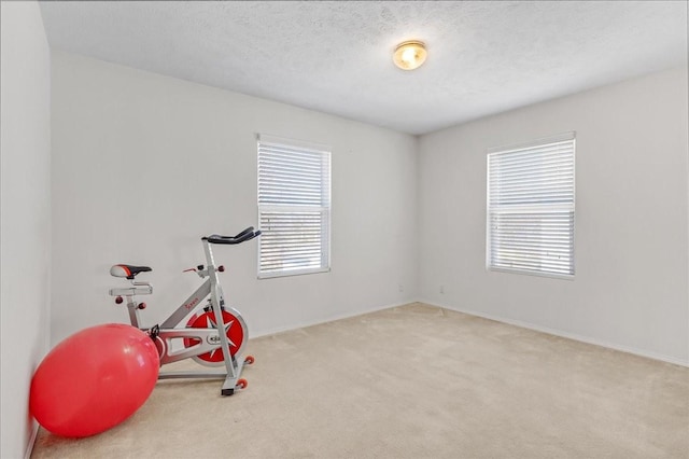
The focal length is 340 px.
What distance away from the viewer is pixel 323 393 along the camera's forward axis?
2418 millimetres

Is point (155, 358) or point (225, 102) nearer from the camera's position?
point (155, 358)

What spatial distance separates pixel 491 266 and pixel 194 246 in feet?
11.4

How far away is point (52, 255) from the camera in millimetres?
2596

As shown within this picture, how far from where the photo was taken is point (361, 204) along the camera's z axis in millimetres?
4539

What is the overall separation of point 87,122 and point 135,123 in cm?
33

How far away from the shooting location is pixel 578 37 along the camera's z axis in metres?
2.45

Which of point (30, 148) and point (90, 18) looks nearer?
point (30, 148)

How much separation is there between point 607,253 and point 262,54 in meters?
3.63

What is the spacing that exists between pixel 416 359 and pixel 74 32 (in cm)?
360

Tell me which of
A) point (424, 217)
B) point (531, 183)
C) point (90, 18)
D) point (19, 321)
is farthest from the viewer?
point (424, 217)

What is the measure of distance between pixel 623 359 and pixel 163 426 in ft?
12.0

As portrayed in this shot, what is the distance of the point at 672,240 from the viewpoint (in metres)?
2.96

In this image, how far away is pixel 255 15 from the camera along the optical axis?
2.17m

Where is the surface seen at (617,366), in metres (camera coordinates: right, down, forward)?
(2.27, 1.14, 2.85)

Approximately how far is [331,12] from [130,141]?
1.99 m

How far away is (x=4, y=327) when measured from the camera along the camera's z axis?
1353 mm

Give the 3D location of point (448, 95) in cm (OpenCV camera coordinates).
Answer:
(108, -139, 356)

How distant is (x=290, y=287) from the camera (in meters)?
3.87

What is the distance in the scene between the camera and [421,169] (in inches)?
204

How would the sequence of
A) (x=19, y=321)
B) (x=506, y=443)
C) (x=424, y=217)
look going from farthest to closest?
(x=424, y=217) → (x=506, y=443) → (x=19, y=321)

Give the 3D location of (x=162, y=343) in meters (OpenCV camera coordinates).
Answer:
(-1.32, 0.82, 2.47)

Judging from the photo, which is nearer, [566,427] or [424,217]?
[566,427]
